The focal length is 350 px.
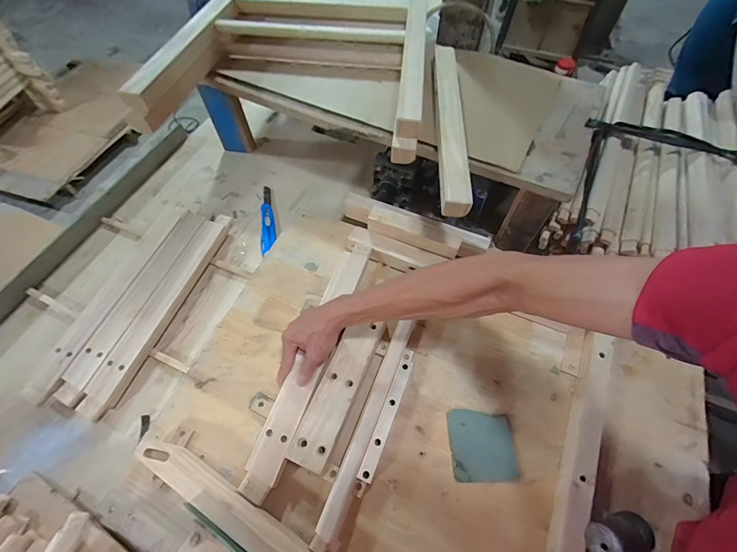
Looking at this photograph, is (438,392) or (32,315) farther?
(32,315)

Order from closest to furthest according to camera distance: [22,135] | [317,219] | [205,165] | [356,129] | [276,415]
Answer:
[276,415], [356,129], [317,219], [205,165], [22,135]

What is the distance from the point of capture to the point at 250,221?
0.78m

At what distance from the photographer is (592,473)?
474mm

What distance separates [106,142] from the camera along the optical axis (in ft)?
6.29

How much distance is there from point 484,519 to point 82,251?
2.953 feet

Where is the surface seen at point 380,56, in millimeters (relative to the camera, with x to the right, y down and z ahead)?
(24, -440, 697)

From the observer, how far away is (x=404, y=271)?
2.174 ft

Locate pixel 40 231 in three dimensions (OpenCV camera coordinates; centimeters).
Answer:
(-143.2, -19.5, 151.6)

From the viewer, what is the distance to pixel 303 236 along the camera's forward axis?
2.389 ft

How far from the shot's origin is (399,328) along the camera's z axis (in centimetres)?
57.8

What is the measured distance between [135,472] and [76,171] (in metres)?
1.97

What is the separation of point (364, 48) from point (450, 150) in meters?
0.33

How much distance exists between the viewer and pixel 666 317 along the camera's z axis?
251 millimetres

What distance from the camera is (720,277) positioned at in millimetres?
224

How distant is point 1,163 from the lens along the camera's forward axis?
5.794ft

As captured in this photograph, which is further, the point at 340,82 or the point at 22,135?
the point at 22,135

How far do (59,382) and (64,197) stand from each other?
5.600 feet

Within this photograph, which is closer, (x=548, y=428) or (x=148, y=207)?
(x=548, y=428)

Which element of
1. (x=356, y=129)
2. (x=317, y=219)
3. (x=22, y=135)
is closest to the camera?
(x=356, y=129)

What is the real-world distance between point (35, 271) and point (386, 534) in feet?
2.66

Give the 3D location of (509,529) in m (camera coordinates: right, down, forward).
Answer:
(0.190, 0.343, 0.469)

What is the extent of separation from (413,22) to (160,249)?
0.67m
